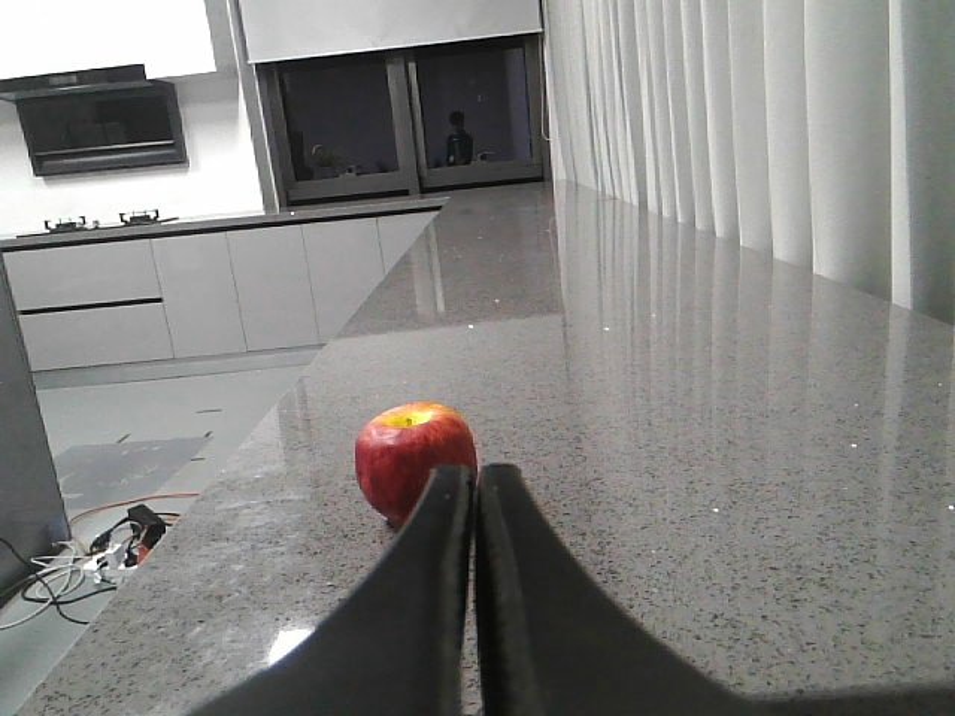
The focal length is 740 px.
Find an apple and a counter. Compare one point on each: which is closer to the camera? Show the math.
Apple: at (408, 457), depth ≈ 40.5 cm
Counter: at (672, 448), depth ≈ 50.3 cm
Depths: 40.5 < 50.3
Answer: apple
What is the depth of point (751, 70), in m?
1.13
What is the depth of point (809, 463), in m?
0.46
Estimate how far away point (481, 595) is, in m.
0.10
